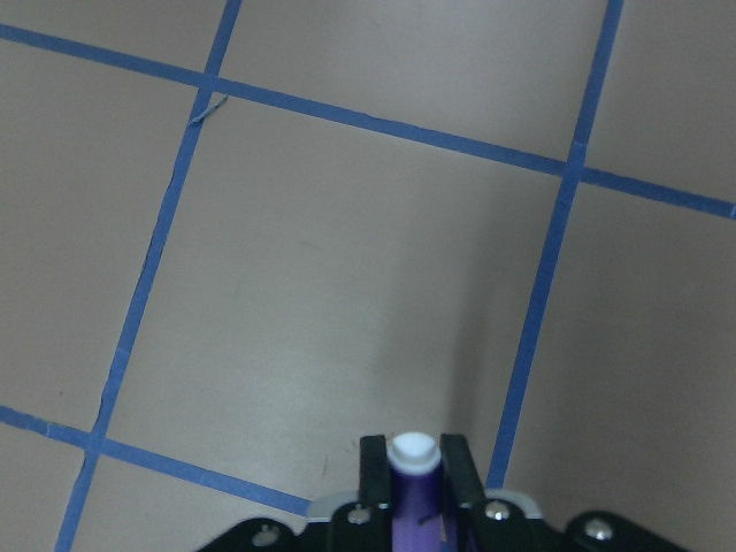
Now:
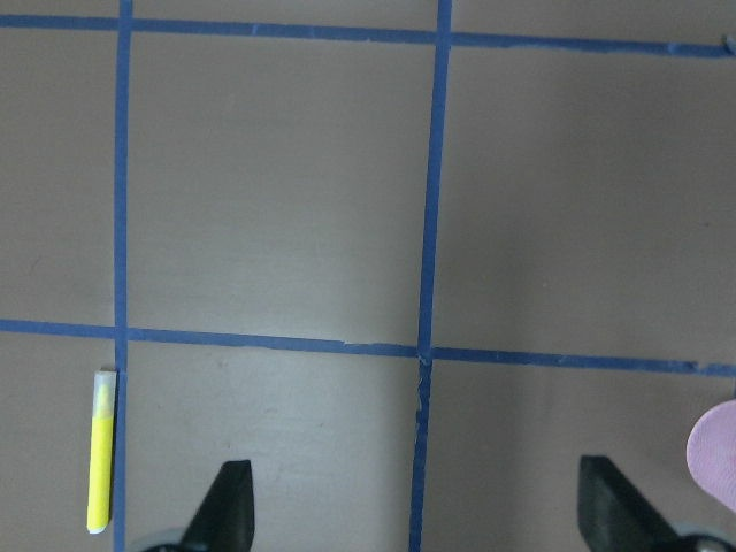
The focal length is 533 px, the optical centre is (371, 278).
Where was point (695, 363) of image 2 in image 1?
out of view
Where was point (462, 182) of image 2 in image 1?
out of view
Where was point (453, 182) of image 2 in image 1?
out of view
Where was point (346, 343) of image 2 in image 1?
out of view
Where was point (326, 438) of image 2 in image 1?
out of view
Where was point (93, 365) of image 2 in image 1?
out of view
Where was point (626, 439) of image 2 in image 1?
out of view
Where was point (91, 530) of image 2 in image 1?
out of view
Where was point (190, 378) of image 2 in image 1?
out of view
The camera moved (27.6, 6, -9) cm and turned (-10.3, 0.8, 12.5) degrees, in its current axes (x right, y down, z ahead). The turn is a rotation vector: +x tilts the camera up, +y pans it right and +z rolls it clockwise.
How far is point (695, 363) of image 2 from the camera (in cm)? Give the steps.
Same point in image 1: out of view, so can't triangulate
Depth ≈ 41.1 cm
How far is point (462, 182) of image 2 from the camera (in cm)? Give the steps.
Same point in image 1: out of view, so can't triangulate
Depth ≈ 40.6 cm
